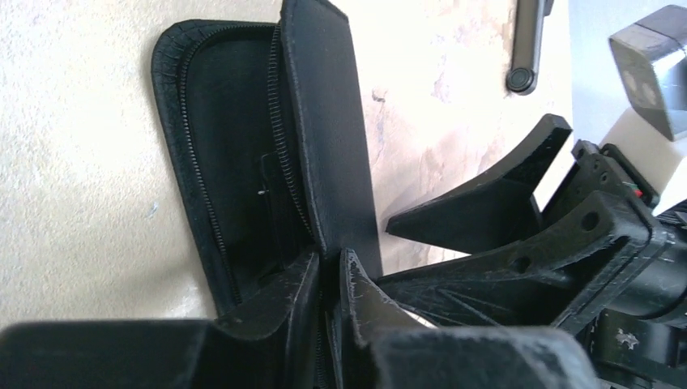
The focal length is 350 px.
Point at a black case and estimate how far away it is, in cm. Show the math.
Location: (256, 80)
Edge pixels: (176, 173), (364, 134)
Apparent span = √((364 - 176)² + (173 - 134)²) = 192 px
Actual span ≈ 9.7 cm
Distance = focal length · actual span / apparent span = 350 · 9.7 / 192 = 17.7 cm
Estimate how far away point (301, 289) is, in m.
0.10
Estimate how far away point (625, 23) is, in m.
0.48
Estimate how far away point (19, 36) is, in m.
0.12
